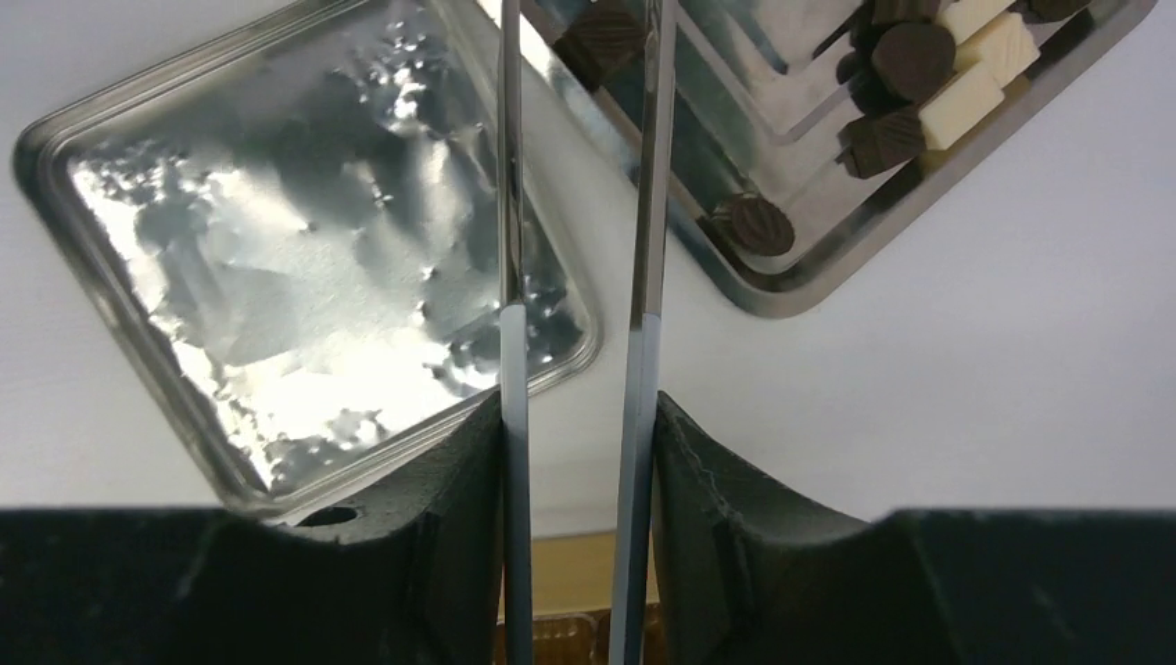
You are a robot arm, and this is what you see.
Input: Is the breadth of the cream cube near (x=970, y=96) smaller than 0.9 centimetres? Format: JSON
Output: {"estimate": false}
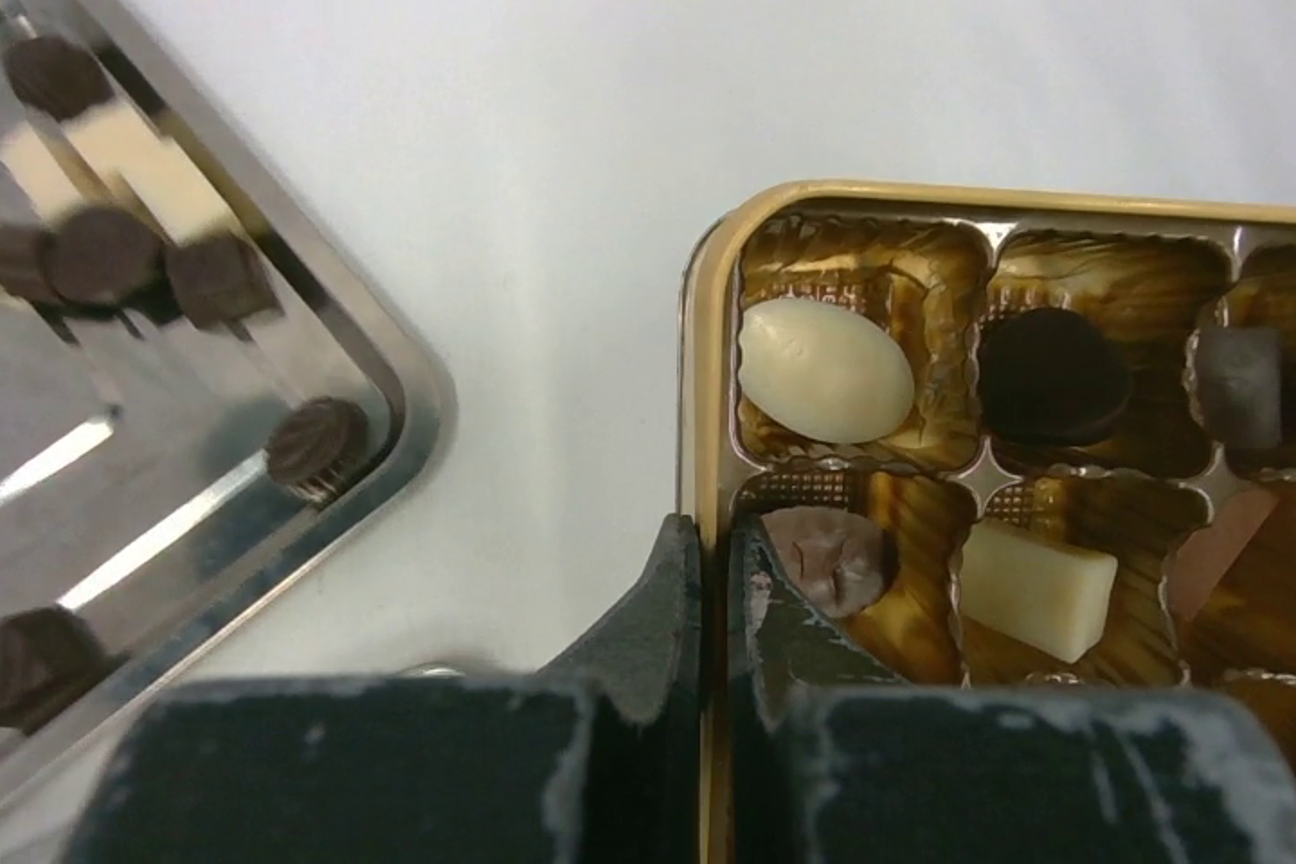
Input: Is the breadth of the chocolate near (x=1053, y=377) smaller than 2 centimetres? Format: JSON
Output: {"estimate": false}
